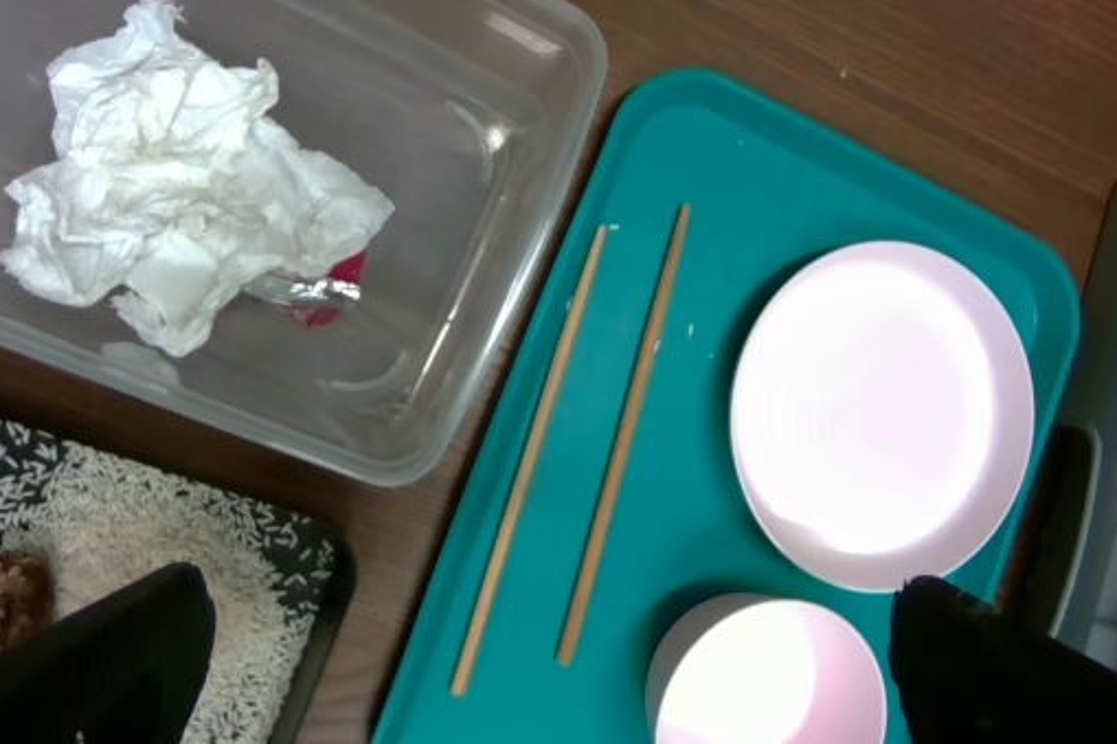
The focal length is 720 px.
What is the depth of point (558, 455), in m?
0.355
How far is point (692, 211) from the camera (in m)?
0.374
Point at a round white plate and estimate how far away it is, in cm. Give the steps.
Position in the image: (883, 418)
Opposite edges: (882, 242), (882, 591)
Span in pixels = 591 - 242 = 349 px
Physical span ≈ 18.7 cm
Distance = focal length * physical span / span in pixels = 720 * 18.7 / 349 = 38.6 cm
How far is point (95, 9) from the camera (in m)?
0.312
